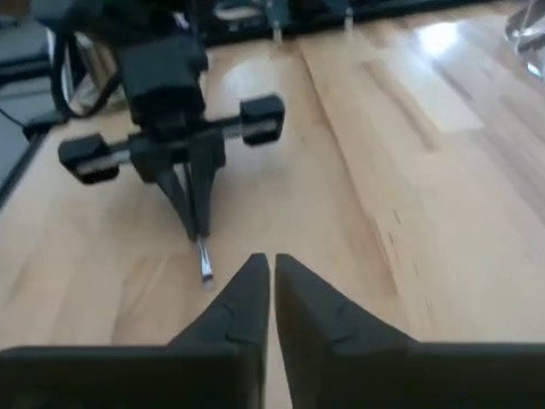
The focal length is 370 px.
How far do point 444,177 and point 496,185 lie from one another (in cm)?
3.6

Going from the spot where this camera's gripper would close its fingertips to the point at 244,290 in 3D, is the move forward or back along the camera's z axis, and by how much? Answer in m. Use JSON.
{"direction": "back", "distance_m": 0.031}

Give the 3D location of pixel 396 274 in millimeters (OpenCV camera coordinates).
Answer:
(80, 46, 249)

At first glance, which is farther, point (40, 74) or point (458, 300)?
point (40, 74)

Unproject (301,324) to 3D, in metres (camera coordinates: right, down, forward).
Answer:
(0.006, 0.025, 0.078)

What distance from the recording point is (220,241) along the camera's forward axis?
282mm

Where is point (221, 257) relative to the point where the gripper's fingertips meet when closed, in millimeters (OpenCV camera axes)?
(-38, 20, 161)

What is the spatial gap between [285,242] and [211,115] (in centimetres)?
21.2

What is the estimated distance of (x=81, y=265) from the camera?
0.276 meters

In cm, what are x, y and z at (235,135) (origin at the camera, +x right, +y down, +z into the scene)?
(-3.3, -6.0, 31.9)

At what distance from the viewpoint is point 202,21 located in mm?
555

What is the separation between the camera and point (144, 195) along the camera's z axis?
329 mm

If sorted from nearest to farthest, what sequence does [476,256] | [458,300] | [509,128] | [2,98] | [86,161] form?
[458,300] → [476,256] → [86,161] → [509,128] → [2,98]

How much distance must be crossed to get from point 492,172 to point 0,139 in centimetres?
53.8

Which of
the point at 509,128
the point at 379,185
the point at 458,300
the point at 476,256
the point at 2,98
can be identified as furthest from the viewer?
the point at 2,98

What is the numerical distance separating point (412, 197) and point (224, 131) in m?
0.161

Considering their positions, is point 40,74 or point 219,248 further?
point 40,74

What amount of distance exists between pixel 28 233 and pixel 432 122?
1.271 ft

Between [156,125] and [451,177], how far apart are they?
0.785 feet

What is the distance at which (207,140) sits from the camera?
30.3 cm

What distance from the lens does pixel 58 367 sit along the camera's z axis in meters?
0.033

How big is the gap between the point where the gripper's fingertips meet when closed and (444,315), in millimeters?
160

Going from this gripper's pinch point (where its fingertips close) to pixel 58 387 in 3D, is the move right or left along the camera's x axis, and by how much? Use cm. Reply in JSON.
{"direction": "left", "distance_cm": 2.0}

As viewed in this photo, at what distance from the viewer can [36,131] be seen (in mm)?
438

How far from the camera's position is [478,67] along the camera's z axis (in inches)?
17.24

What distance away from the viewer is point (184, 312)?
0.239 meters

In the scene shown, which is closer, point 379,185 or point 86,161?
point 86,161
